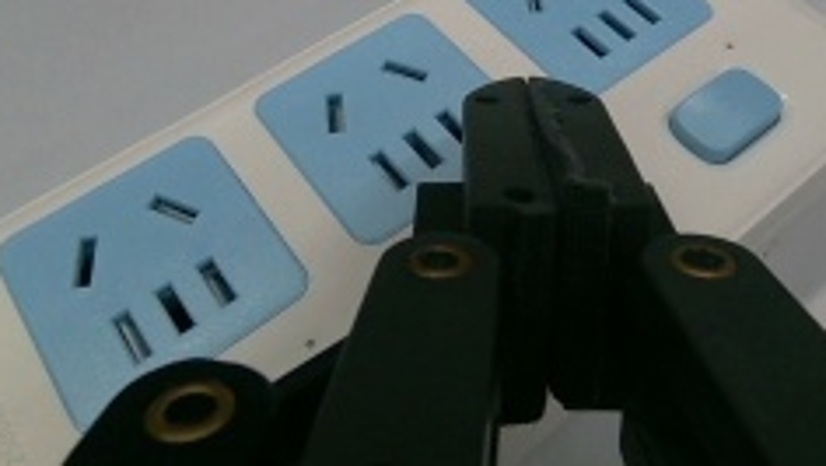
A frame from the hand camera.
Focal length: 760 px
Width-wise, the blue button comes in at 0.5 in.
From the viewpoint of this photo, the blue button is 4.7 in away.
